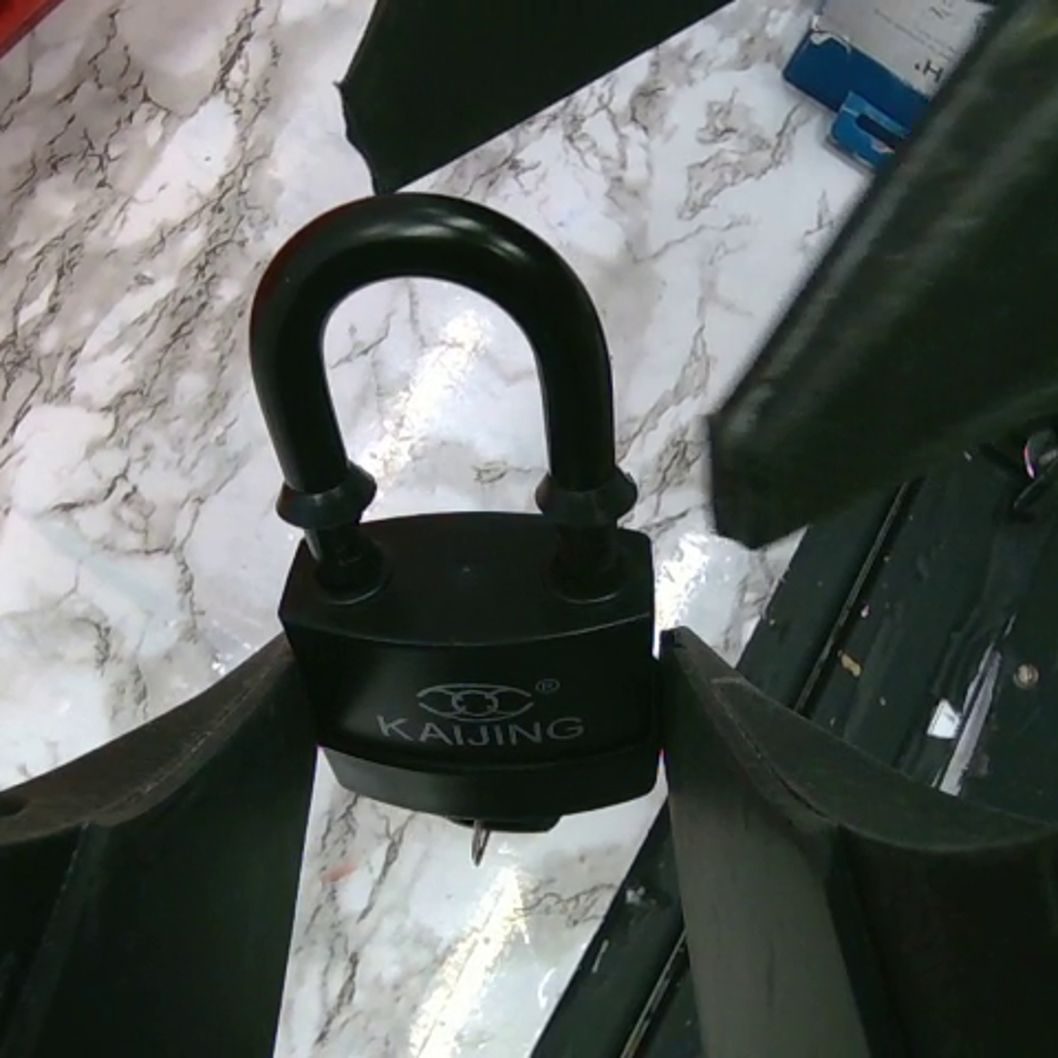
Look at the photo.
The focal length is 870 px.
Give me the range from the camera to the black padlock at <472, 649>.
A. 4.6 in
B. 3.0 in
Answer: A. 4.6 in
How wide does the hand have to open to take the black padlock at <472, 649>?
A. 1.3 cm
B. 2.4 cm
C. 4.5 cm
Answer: C. 4.5 cm
